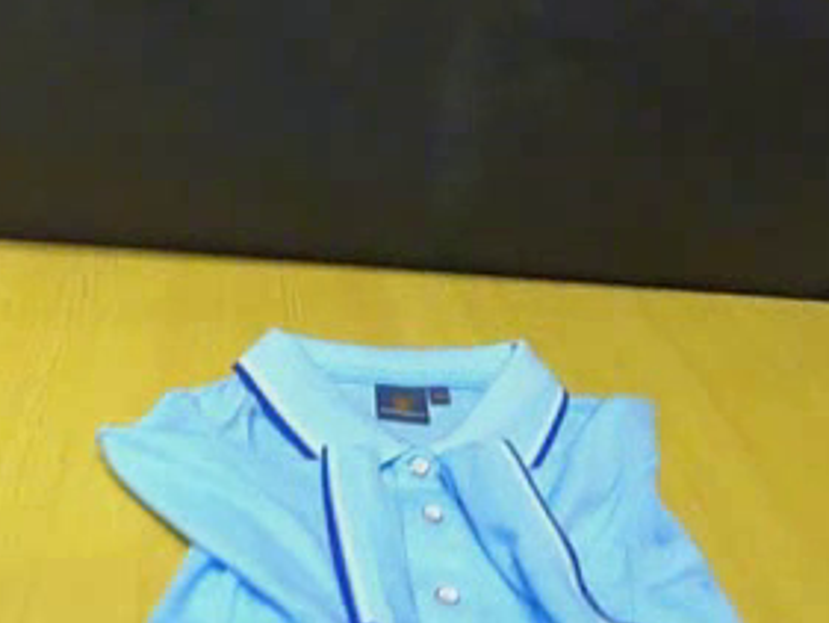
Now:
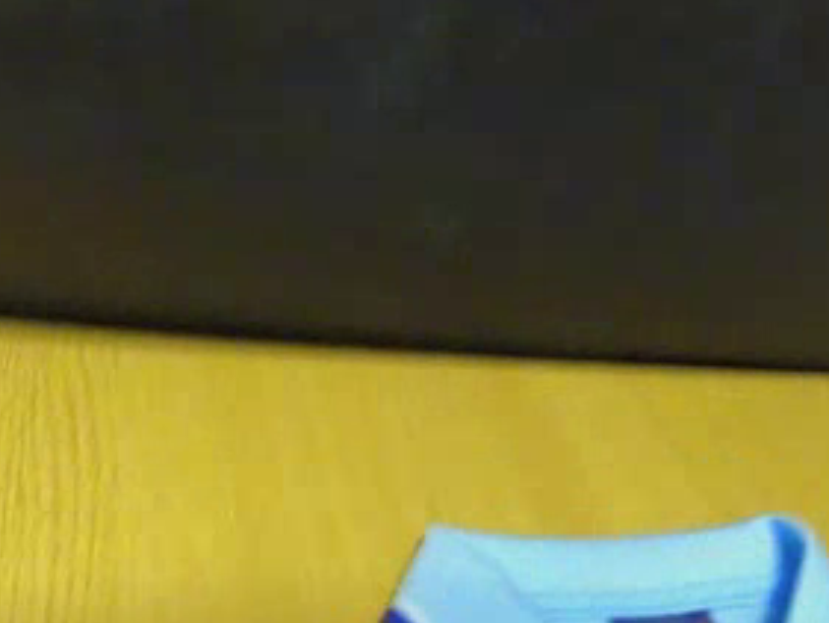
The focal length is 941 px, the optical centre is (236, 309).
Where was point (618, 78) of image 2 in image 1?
[377, 81]
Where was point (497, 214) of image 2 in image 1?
[327, 168]
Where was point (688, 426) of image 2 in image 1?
[487, 305]
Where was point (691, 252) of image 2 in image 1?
[470, 188]
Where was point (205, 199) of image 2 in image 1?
[157, 165]
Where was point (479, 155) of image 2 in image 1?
[305, 132]
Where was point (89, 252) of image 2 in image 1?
[99, 199]
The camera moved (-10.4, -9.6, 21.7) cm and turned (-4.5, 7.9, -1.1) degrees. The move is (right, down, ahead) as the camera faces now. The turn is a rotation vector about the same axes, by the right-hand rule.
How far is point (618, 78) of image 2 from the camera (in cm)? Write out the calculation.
In image 1: (377, 81)
Lens distortion: too large to triangulate
Estimated depth ≈ 26.2 cm
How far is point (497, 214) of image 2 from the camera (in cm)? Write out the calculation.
In image 1: (327, 168)
Lens distortion: too large to triangulate
Estimated depth ≈ 29.9 cm
